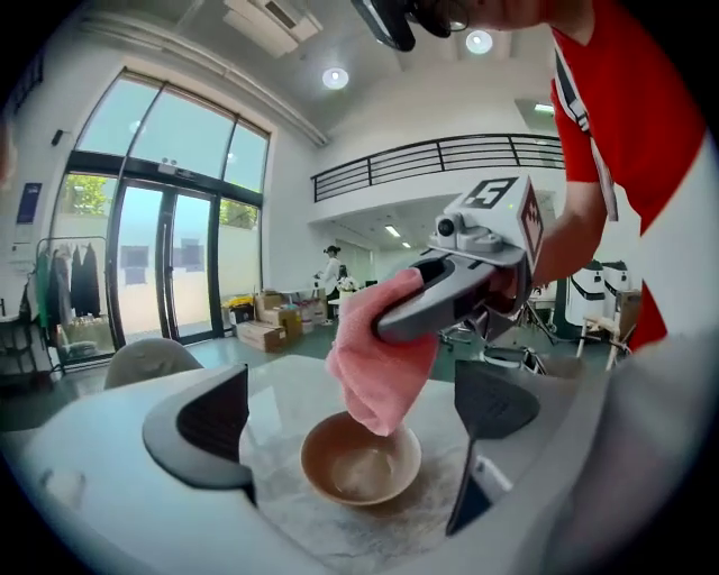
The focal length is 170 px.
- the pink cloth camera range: 0.12 m
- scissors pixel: Can't see any scissors
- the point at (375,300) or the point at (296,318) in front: The point at (375,300)
